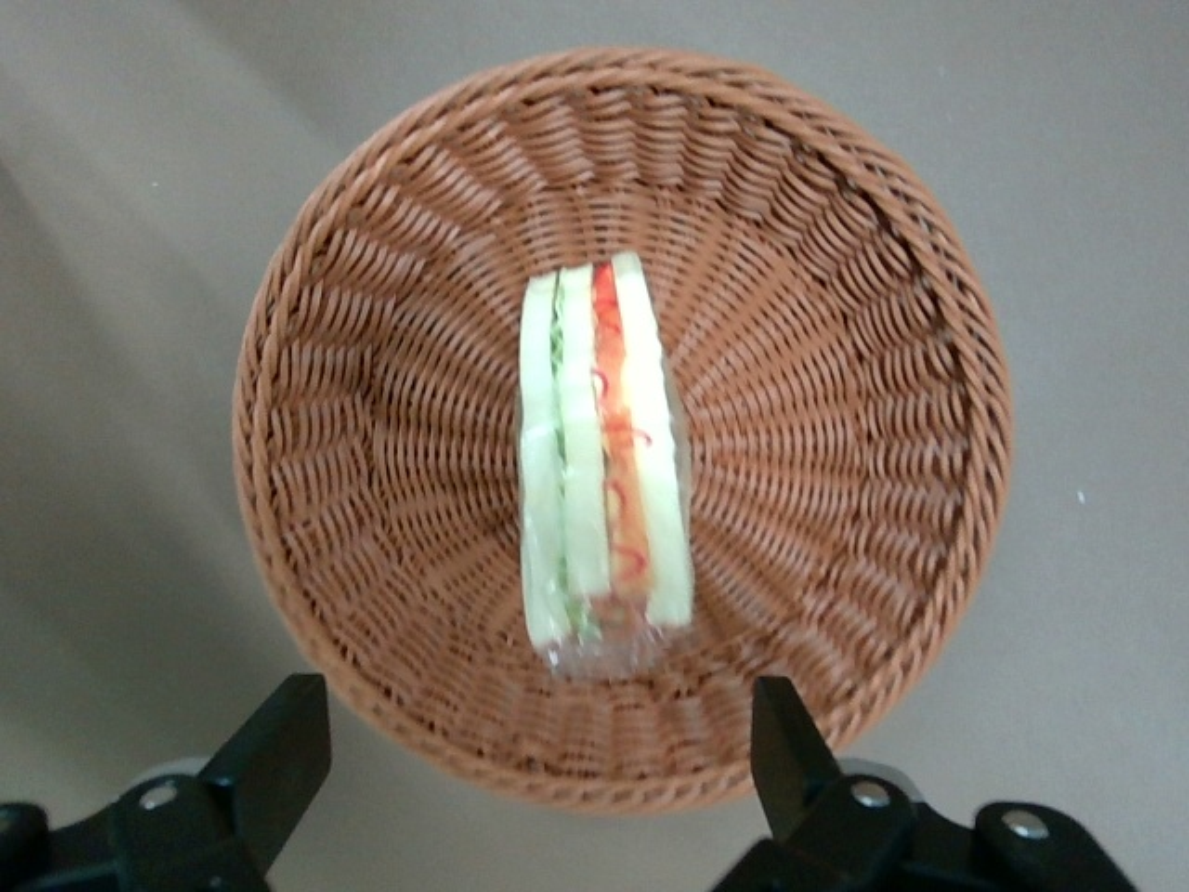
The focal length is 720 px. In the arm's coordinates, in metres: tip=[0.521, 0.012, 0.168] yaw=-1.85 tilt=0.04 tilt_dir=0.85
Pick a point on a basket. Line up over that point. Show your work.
Basket: pixel (831, 342)
Going straight down, the gripper lands at: (561, 618)
Gap right in the image ≈ 0.105 m
Gap up in the image ≈ 0.077 m
Image right, in the arm's axes = (cos(yaw), sin(yaw)) = (cos(-1.85), sin(-1.85)) = (-0.276, -0.961)
Image up, in the arm's axes = (-sin(yaw), cos(yaw)) = (0.961, -0.276)
Move = gap right * image right + gap up * image up = 0.105 * (-0.276, -0.961) + 0.077 * (0.961, -0.276) = (0.045, -0.122) m
New position = tip + move = (0.521, 0.012) + (0.045, -0.122) = (0.566, -0.110) m
Length of the move = sqrt(0.045^2 + (-0.122)^2) = 0.130 m
Lined up to begin with (within 0.02 m)? 0.130 >= 0.02, so no
